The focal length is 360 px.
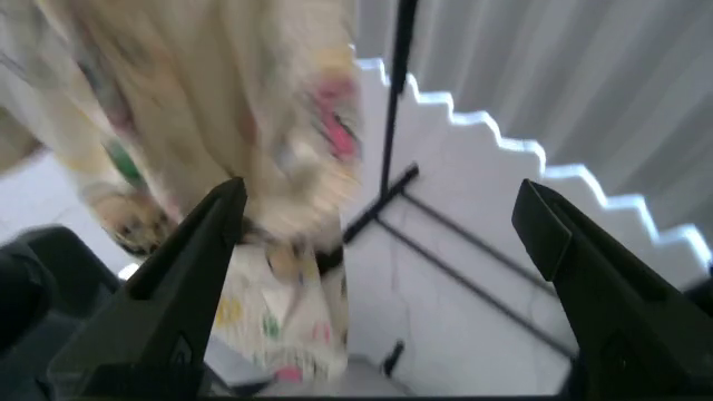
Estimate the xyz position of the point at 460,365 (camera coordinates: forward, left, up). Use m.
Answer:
(0.928, -0.280, -0.431)

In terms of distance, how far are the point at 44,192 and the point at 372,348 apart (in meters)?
1.228

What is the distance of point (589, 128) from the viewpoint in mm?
1188

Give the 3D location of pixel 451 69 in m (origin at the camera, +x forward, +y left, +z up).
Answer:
(1.430, -0.394, 0.513)

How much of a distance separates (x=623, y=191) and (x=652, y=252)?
0.217 metres

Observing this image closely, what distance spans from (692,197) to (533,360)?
720mm

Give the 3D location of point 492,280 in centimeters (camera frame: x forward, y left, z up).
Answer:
(106.5, -41.6, -24.0)

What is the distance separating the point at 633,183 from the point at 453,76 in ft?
2.400

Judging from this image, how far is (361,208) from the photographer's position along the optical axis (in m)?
1.207

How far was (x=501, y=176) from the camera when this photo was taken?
1.294 meters

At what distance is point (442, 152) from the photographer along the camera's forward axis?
135.9 centimetres

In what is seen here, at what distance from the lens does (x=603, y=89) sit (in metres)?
1.094

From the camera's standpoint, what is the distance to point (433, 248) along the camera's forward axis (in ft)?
3.678

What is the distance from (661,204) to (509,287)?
0.617 m

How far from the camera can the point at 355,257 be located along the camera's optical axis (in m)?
1.102

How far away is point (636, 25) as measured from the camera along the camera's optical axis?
94.9 cm

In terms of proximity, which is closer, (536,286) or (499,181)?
(536,286)

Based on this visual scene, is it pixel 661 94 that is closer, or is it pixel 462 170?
pixel 661 94

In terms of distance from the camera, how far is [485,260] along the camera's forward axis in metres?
1.103

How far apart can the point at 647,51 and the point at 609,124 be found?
9.39 inches

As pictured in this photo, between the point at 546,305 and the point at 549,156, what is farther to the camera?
the point at 549,156
